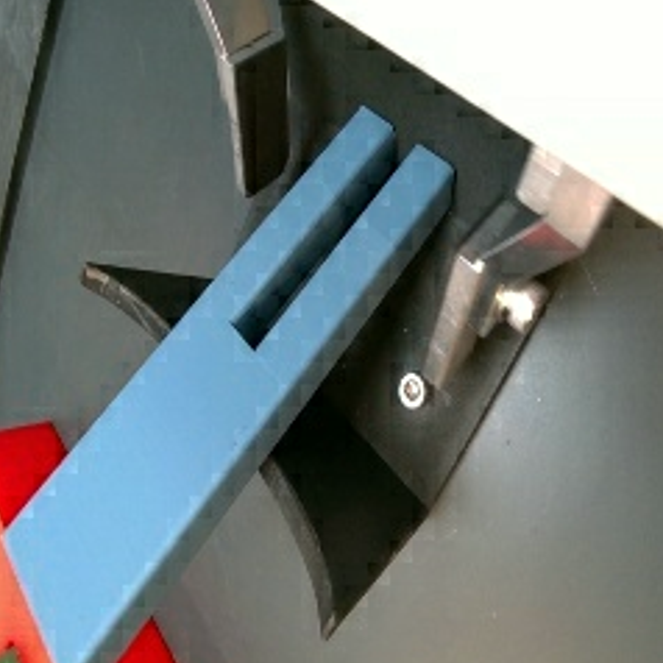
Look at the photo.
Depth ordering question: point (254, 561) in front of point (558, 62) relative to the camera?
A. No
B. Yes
A

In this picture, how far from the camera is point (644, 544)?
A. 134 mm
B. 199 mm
A

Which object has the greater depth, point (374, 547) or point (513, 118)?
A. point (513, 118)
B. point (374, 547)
B

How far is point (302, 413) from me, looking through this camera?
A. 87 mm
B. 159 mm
B

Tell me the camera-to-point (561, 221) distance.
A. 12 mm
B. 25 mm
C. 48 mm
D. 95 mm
D

